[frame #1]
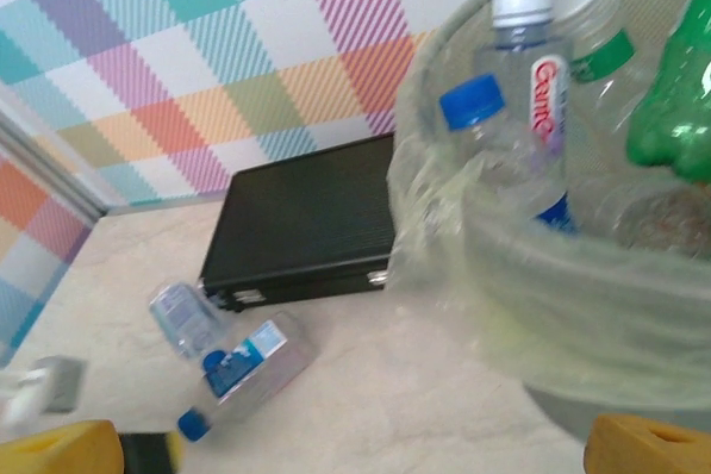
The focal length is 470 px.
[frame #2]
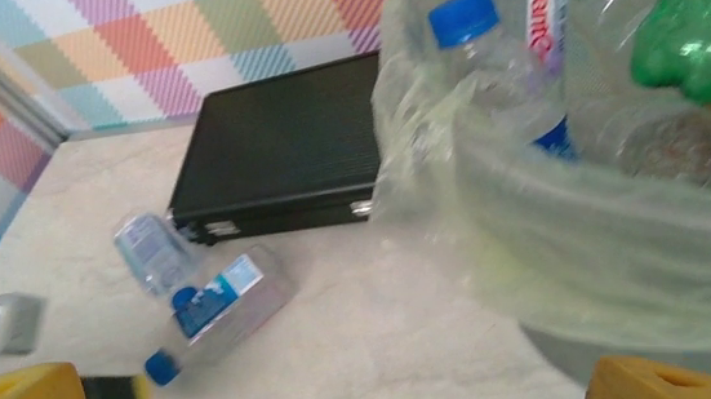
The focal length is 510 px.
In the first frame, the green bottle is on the right.
